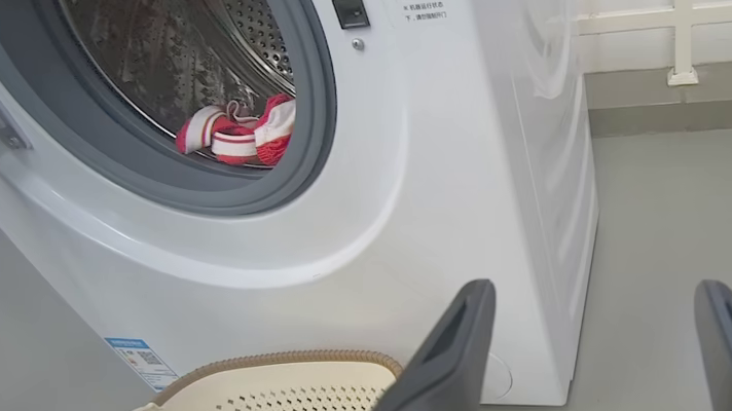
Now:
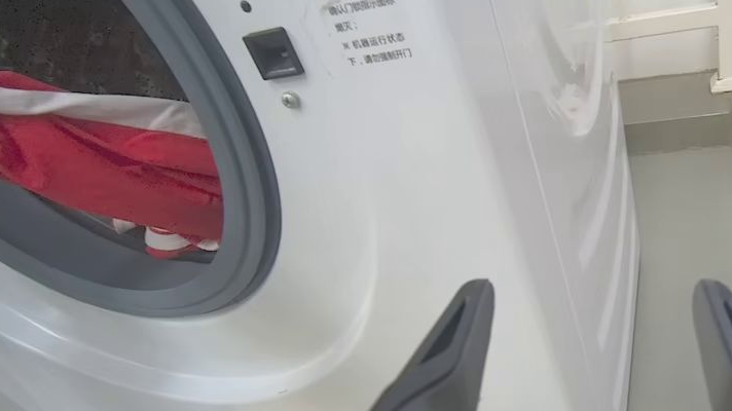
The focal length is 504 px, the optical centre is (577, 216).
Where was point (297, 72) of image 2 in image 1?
[365, 25]
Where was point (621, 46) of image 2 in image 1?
[590, 40]
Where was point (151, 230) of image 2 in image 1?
[226, 139]
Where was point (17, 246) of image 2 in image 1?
[105, 154]
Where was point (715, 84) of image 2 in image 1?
[671, 78]
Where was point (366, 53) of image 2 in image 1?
[417, 13]
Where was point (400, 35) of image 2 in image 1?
[440, 3]
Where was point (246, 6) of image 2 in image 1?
out of view
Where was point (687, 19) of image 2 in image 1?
[649, 18]
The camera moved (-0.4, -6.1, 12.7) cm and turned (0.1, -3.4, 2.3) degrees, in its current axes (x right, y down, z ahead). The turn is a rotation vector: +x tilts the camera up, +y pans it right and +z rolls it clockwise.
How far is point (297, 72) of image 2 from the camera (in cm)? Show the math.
Same point in image 1: (365, 25)
Lens distortion: small
Corrected for the turn = (365, 25) rotated by (-0.1, 3.4, -2.3) degrees = (392, 38)
Shift in x = 392 - 297 = 95 px
Pixels from centre = 392 - 577 = -185 px
Depth = (focal length * move right - pixels from centre * move ahead) / shift = (504 * (-0.4) - (-185) * 12.7) / 95 = (-201.6 - (-2349.5)) / 95 = 2147.9 / 95 = 22.6 cm
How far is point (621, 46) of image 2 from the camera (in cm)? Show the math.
Same point in image 1: (590, 40)
Lens distortion: small
Corrected for the turn = (590, 40) rotated by (-0.1, 3.4, -2.3) degrees = (613, 39)
Shift in x = 613 - 621 = -8 px, too small to triangulate
Depth ~ 102.5 cm
